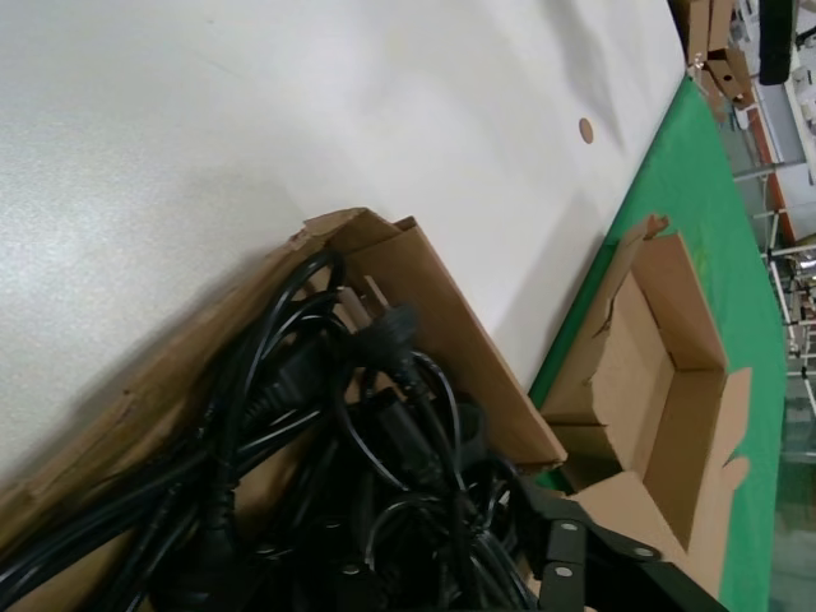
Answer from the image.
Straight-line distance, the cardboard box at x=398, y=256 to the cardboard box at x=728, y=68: 180.1 centimetres.
